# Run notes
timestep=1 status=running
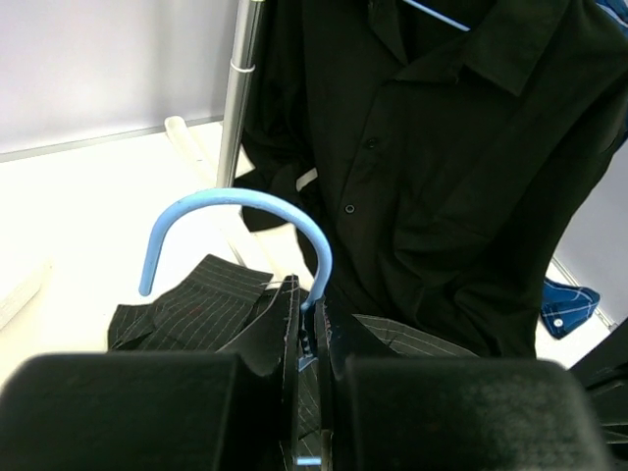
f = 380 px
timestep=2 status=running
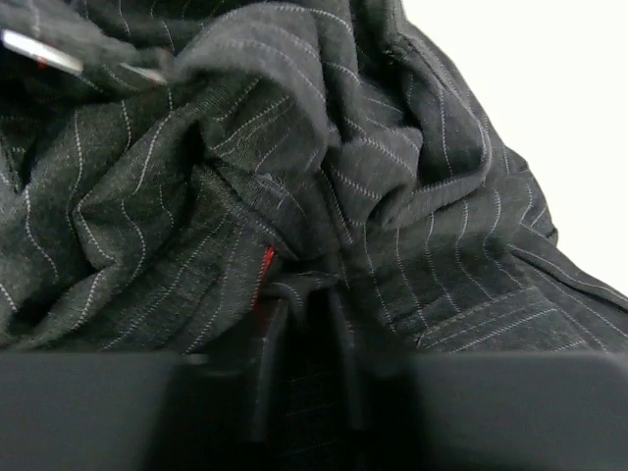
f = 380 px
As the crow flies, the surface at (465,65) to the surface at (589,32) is 0.07 m.
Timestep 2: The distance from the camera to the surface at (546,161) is 0.21 m.
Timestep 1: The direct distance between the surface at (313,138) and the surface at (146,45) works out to 0.27 m.
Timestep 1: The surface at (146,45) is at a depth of 0.52 m.
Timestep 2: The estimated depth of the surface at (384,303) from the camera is 0.12 m.
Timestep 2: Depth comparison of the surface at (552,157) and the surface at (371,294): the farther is the surface at (552,157).
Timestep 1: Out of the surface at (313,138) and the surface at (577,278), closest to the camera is the surface at (313,138).
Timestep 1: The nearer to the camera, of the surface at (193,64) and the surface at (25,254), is the surface at (25,254).
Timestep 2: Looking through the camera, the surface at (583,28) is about 0.20 m away.
